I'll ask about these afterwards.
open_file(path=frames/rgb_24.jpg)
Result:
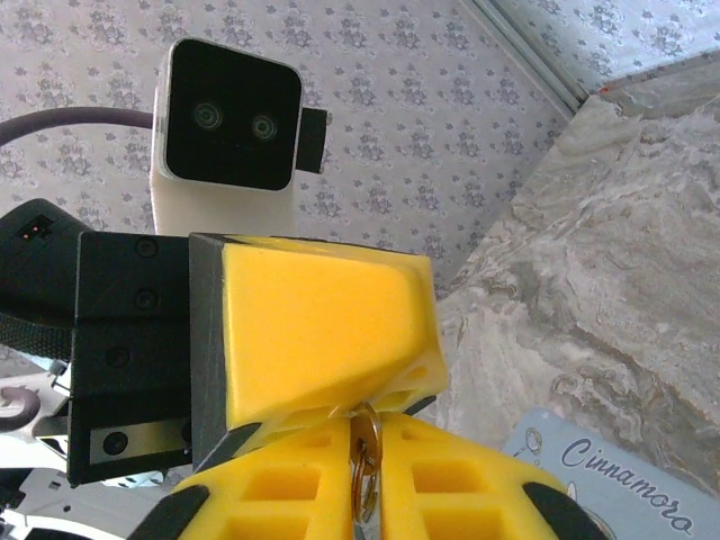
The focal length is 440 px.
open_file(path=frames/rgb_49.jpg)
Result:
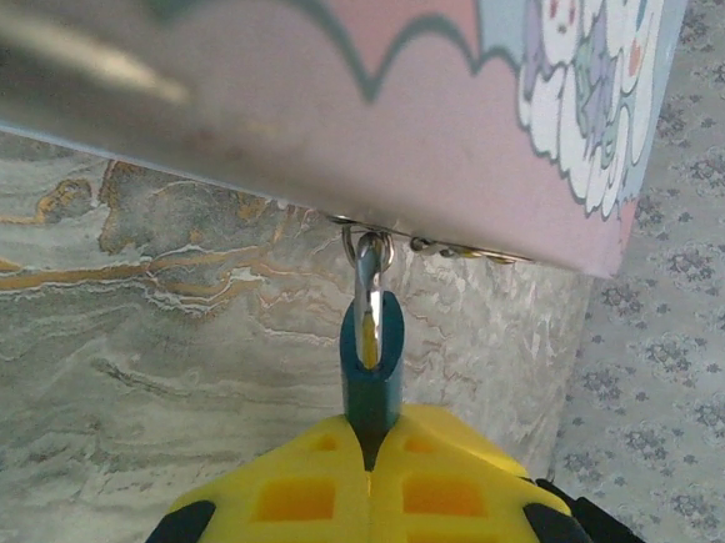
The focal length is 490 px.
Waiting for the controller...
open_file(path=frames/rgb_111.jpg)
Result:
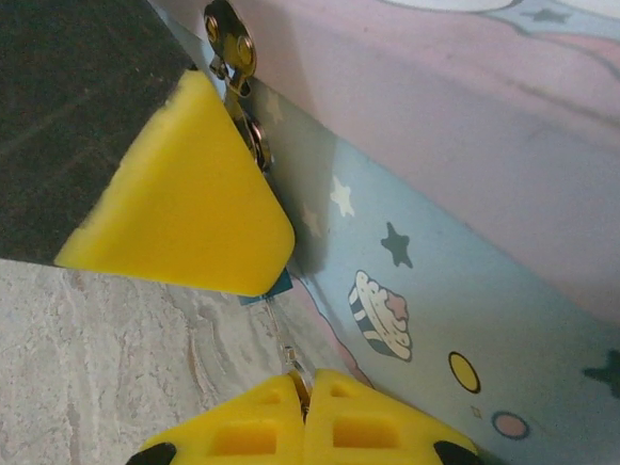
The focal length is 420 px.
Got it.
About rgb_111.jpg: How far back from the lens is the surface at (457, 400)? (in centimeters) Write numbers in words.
seven centimetres
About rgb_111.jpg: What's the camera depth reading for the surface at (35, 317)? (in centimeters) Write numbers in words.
twenty-one centimetres
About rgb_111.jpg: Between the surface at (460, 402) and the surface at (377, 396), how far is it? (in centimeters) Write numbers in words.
two centimetres
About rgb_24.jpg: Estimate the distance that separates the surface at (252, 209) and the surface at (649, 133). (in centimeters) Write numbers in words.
fifty-seven centimetres
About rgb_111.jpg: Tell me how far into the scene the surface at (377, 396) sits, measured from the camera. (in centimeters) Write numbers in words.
eight centimetres
